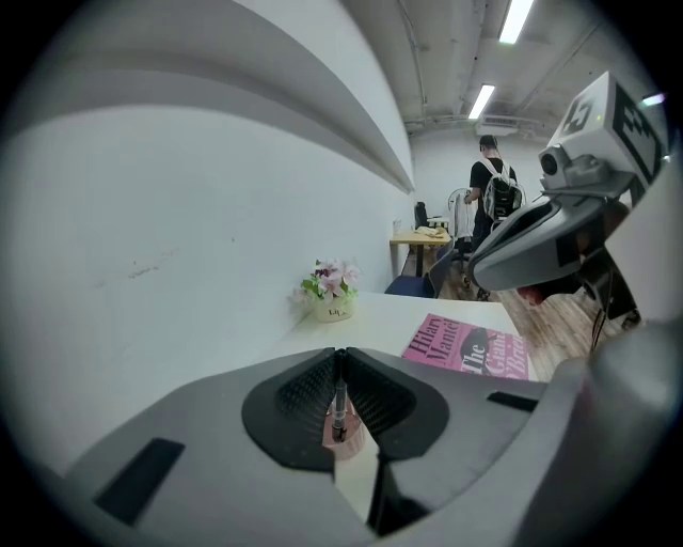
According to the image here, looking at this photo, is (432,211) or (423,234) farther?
(432,211)

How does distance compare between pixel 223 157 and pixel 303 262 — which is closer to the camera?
pixel 223 157

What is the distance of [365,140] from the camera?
2.824 ft

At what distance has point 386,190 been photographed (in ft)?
5.24

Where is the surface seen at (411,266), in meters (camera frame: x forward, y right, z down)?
(3.000, 1.388, -0.073)

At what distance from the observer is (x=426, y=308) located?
1.553 feet

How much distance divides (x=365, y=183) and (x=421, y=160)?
14.181ft

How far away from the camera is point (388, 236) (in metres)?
1.68

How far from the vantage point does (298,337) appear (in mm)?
423

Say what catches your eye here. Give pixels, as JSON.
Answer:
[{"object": "thin dark pen", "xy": [339, 397]}, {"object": "pinkish pen holder", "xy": [347, 438]}, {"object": "person", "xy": [479, 174]}]

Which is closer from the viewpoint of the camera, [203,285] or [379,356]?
[379,356]

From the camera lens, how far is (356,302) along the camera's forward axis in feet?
1.83

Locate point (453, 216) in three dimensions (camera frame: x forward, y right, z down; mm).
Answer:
(2272, 1858, -893)

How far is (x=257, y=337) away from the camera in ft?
1.17

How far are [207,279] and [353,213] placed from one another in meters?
0.76

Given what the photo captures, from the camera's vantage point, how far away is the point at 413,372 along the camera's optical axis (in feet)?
0.21

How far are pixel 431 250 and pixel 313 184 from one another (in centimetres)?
385.3

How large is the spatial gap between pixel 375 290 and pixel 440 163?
15.316ft
